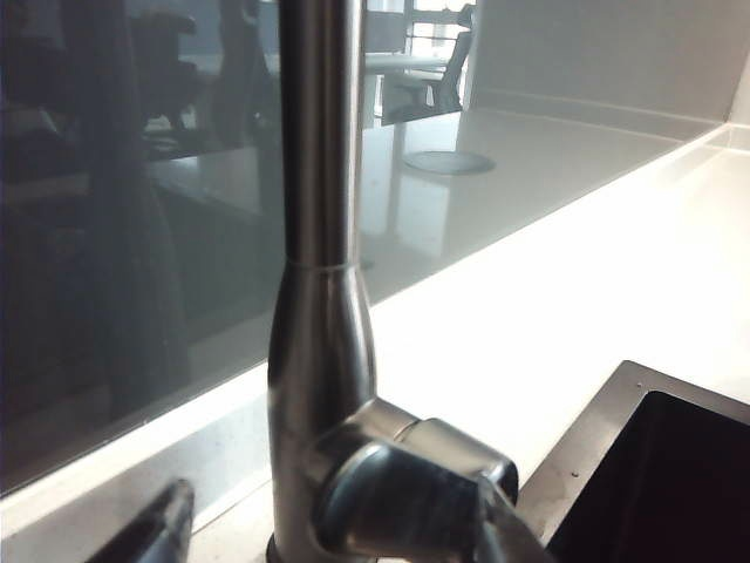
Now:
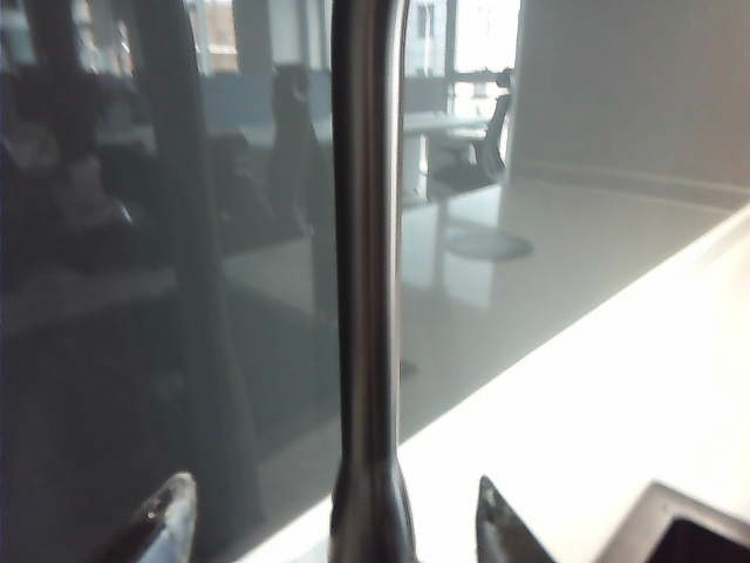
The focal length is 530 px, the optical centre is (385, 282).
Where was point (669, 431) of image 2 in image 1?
[637, 322]
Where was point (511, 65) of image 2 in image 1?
out of view
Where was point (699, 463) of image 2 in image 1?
[669, 350]
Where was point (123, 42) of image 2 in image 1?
out of view
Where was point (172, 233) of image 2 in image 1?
out of view
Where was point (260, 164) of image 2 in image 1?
out of view
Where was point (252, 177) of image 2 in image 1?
out of view
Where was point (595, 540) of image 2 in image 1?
[566, 417]
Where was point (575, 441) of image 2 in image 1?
[542, 330]
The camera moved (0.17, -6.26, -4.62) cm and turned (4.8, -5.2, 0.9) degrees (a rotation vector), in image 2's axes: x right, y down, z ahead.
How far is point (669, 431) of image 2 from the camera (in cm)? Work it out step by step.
In image 1: (637, 322)
Lens distortion: small
Corrected for the turn = (637, 322) rotated by (-4.8, 5.2, -0.9) degrees = (703, 366)
Disparity in y = 366 - 431 = -65 px
Pixels from centre = 366 - 282 = 84 px
Depth = (focal length · move down - pixels from centre · move ahead) / disparity = (530 · (-6.26) - 84 · (-4.62)) / (-65) = (-3317.8 - (-388.08)) / (-65) = -2929.72 / (-65) = 45.1 cm
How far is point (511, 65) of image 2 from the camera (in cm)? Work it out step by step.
In image 1: out of view, so can't triangulate
Estimated depth ≈ 36.5 cm
